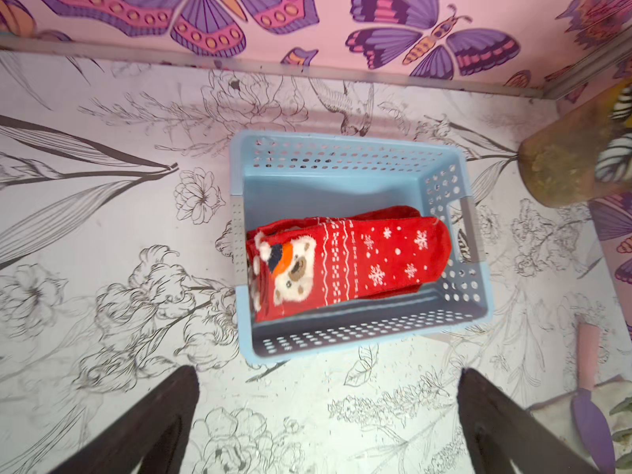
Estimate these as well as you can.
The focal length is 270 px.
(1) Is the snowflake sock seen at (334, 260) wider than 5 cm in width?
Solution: Yep
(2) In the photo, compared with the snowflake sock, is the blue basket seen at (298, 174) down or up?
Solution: Up
